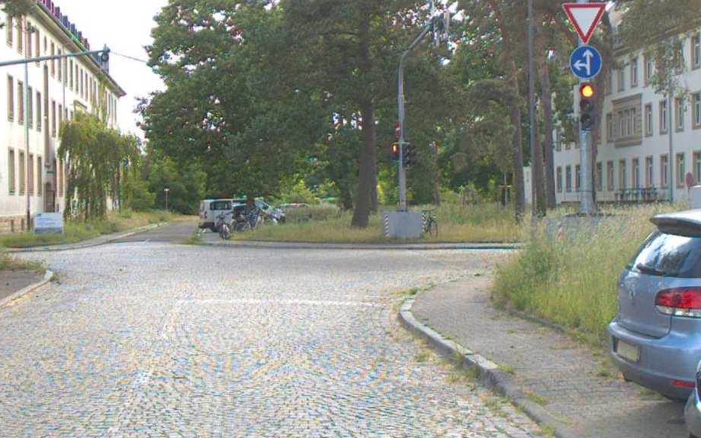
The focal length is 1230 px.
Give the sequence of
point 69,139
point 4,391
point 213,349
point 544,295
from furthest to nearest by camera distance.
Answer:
1. point 69,139
2. point 544,295
3. point 213,349
4. point 4,391

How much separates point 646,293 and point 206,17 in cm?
5693

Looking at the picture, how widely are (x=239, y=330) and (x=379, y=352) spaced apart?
2.65 m

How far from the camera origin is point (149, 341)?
1389 centimetres

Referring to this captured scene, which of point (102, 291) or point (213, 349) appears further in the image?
point (102, 291)

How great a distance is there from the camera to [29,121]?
66.3 meters

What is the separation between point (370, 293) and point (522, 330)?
760 centimetres

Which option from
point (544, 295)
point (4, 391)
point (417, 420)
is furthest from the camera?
point (544, 295)

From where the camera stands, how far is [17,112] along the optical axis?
61785mm

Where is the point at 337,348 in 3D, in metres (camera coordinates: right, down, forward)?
(-0.14, 1.33, 13.33)

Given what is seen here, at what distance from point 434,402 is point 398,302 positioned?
1014cm

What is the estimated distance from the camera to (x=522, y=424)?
9.05 metres

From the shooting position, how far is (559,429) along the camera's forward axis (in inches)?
340

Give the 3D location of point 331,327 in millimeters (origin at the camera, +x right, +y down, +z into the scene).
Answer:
(-245, 1320, 15769)

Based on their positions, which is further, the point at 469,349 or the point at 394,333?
the point at 394,333

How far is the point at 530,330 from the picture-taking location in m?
13.9

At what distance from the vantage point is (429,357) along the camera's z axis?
41.9ft

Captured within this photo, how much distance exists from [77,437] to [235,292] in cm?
1294

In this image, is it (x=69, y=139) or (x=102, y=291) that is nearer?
(x=102, y=291)

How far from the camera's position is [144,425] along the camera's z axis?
28.4ft

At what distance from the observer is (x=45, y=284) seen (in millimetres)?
24965

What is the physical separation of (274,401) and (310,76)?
39.1 metres

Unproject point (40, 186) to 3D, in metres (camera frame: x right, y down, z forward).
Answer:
(-17.67, -1.74, 69.27)
